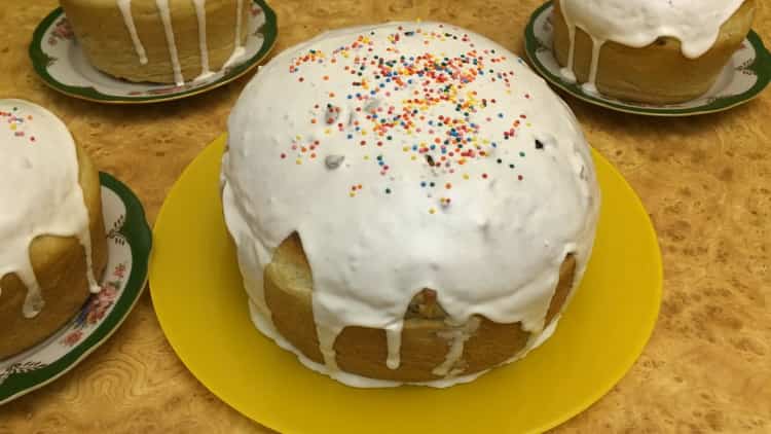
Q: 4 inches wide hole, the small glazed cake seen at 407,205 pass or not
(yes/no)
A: No.
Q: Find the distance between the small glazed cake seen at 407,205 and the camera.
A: Approx. 20.8 inches.
